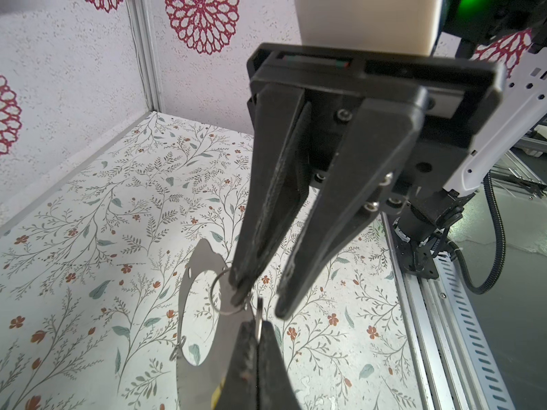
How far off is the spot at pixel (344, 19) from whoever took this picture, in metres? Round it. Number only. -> 0.09
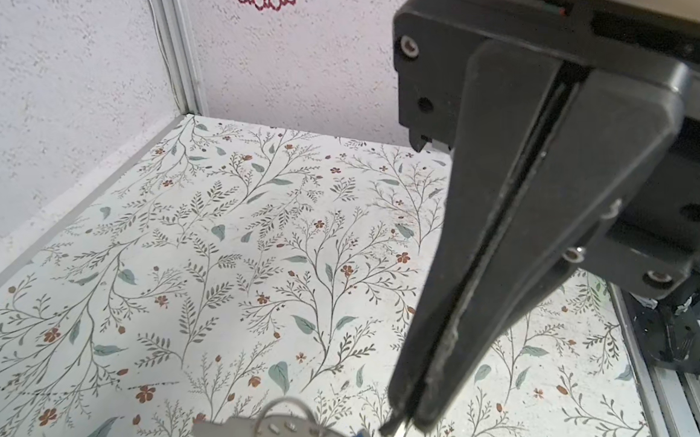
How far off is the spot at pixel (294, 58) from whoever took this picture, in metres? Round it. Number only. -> 0.75
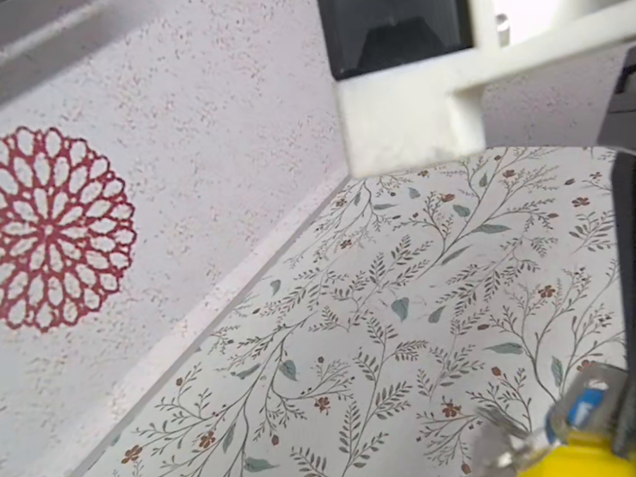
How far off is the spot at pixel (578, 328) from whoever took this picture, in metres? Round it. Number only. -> 0.44
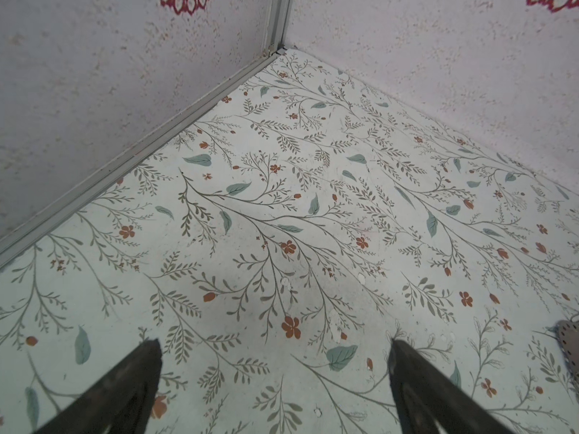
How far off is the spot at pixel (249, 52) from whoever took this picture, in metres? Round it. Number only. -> 0.48
